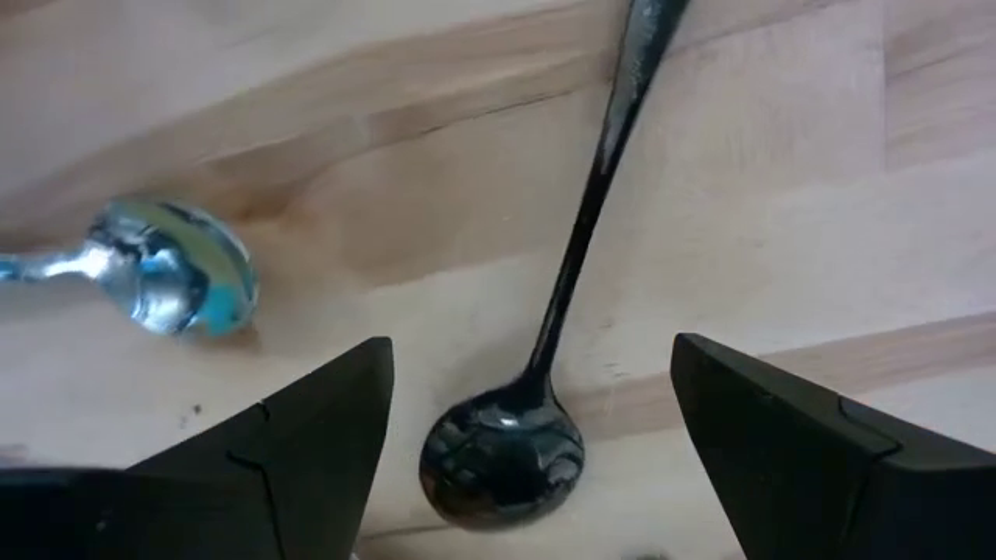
> fingers to the metal spoon @ (161, 254) how far
Use cm. No need to be exact. Reply in plain English.
The separation between the fingertips and the metal spoon @ (161, 254) measures 10cm.
> fingers to the thin dark handle how far
Use cm. No need to be exact. Reply in plain English.
The separation between the fingertips and the thin dark handle measures 8cm.
